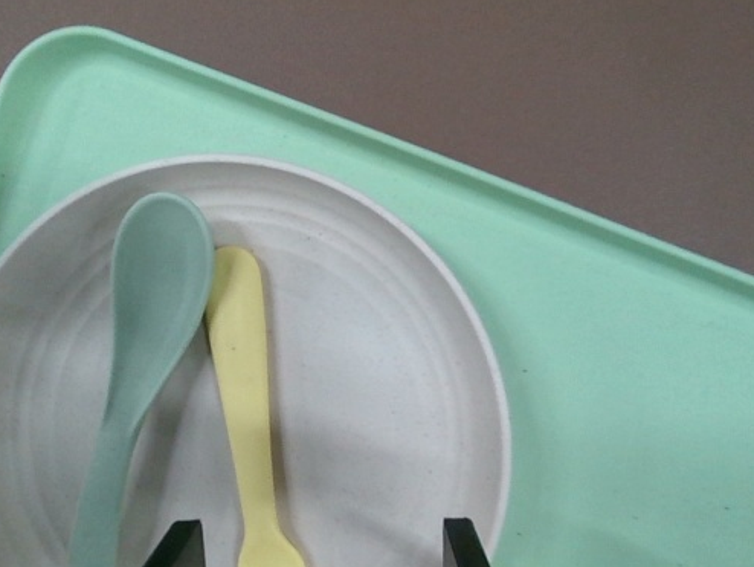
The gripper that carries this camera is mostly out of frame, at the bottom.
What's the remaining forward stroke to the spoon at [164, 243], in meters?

0.049 meters in the pointing direction.

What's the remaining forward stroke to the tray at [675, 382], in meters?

0.050 meters in the pointing direction.

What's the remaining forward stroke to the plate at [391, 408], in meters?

0.056 meters in the pointing direction.

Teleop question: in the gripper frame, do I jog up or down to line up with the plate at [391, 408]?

In the tool frame, the vertical direction toward the plate at [391, 408] is up.

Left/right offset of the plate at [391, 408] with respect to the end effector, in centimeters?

Approximately 2.2 centimeters to the right.

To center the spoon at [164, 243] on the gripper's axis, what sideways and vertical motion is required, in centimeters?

In the gripper's frame, pointing the fingers straight at the spoon at [164, 243] calls for a shift of 5.7 centimeters to the left and 8.5 centimeters up.

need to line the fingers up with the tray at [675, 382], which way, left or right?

Hmm, right.

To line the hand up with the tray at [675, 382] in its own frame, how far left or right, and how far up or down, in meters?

In the gripper frame, pointing the fingers straight at the tray at [675, 382] calls for a shift of 0.123 meters to the right and 0.036 meters up.

